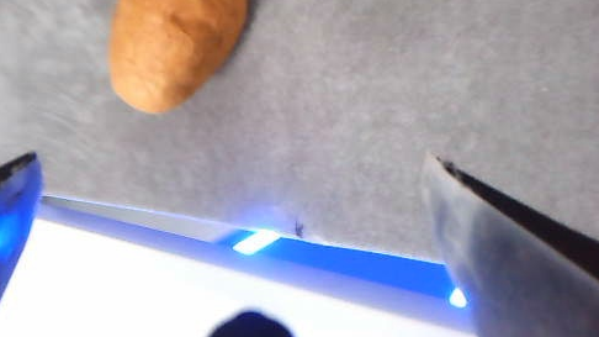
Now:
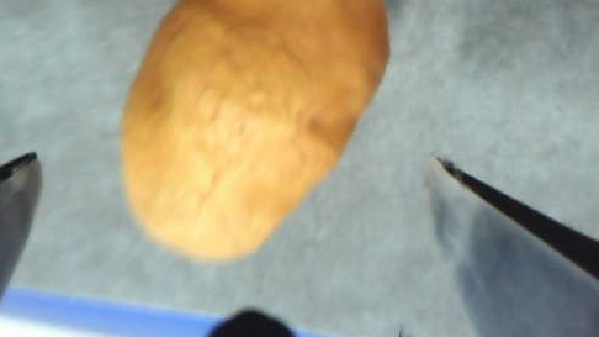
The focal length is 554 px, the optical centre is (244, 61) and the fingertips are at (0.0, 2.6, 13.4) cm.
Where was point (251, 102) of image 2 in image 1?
[144, 5]
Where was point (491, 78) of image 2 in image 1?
[315, 24]
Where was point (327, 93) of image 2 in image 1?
[178, 1]
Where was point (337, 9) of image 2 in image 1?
out of view
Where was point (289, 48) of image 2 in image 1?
out of view
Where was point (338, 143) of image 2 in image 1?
[191, 33]
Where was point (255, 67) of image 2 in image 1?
out of view
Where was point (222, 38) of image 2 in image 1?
out of view
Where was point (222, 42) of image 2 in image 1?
out of view
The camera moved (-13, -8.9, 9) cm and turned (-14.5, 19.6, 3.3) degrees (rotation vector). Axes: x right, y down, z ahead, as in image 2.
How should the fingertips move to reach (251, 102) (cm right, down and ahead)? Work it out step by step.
In image 1: (144, 5)
Lens distortion: small
Corrected for the turn = (144, 5) rotated by (14.5, -19.6, -3.3) degrees = (-98, -151)
Disparity in x = -98 - 251 = -349 px
Pixels from centre = -98 - 244 = -342 px
Depth = (focal length * move right - pixels from centre * move ahead) / disparity = (554 * (-13) - (-342) * 9) / (-349) = (-7202 - (-3078)) / (-349) = -4124 / (-349) = 11.8 cm
Right of the camera = (x - centre x) * depth / focal length = (251 - 244) * 11.8 / 554 = 0.1 cm
Down from the camera = (y - centre y) * depth / focal length = (102 - 61) * 11.8 / 554 = 0.9 cm
From the fingertips = (right, down, depth) - fingertips = (0.1, 0.9, 11.8) - (0.0, 2.6, 13.4) = (0.1, -1.7, -1.6) cm
If I closed now, would that point be between the fingertips? no
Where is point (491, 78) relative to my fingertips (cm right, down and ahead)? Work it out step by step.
In image 1: (315, 24)
Lens distortion: small
Corrected for the turn = (315, 24) rotated by (14.5, -19.6, -3.3) degrees = (114, -124)
Disparity in x = 114 - 491 = -377 px
Pixels from centre = 114 - 244 = -130 px
Depth = (focal length * move right - pixels from centre * move ahead) / disparity = (554 * (-13) - (-130) * 9) / (-377) = (-7202 - (-1170)) / (-377) = -6032 / (-377) = 16.0 cm
Right of the camera = (x - centre x) * depth / focal length = (491 - 244) * 16.0 / 554 = 7.1 cm
Down from the camera = (y - centre y) * depth / focal length = (78 - 61) * 16.0 / 554 = 0.5 cm
From the fingertips = (right, down, depth) - fingertips = (7.1, 0.5, 16.0) - (0.0, 2.6, 13.4) = (7.1, -2.1, 2.6) cm
If I closed now, would that point be between the fingertips? no
